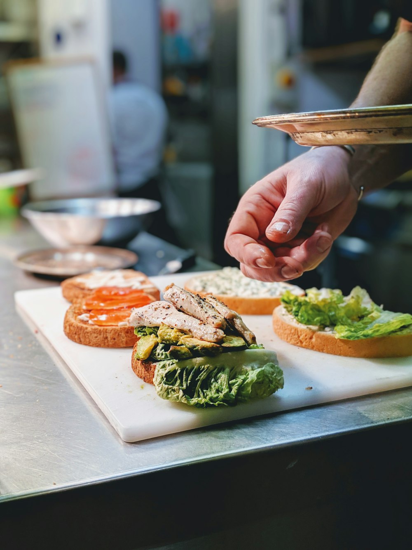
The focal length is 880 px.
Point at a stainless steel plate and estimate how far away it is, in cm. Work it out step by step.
Location: (75, 259)
Opposite edges: (14, 263), (136, 257)
Span in pixels = sqrt((136 - 14)^2 + (263 - 257)^2) = 122 px
Actual span ≈ 16.4 cm
Distance from the camera = focal length * actual span / span in pixels = 880 * 16.4 / 122 = 118.3 cm
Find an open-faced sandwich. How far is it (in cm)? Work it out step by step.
Location: (200, 352)
Opposite edges: (130, 319), (282, 387)
Span in pixels = sqrt((282 - 130)^2 + (387 - 319)^2) = 167 px
Actual span ≈ 13.9 cm
Distance from the camera = focal length * actual span / span in pixels = 880 * 13.9 / 167 = 73.2 cm
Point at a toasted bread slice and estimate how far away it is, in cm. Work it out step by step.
Location: (237, 298)
Opposite edges: (184, 283), (302, 295)
Span in pixels = sqrt((302 - 184)^2 + (295 - 283)^2) = 119 px
Actual span ≈ 12.9 cm
Distance from the camera = focal length * actual span / span in pixels = 880 * 12.9 / 119 = 95.4 cm
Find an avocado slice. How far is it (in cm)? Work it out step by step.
Location: (200, 346)
Opposite edges: (180, 340), (221, 352)
Span in pixels = sqrt((221 - 180)^2 + (352 - 340)^2) = 43 px
Actual span ≈ 3.5 cm
Distance from the camera = focal length * actual span / span in pixels = 880 * 3.5 / 43 = 71.6 cm
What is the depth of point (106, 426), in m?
0.728
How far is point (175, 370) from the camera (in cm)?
72.7
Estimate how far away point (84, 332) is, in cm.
85.1
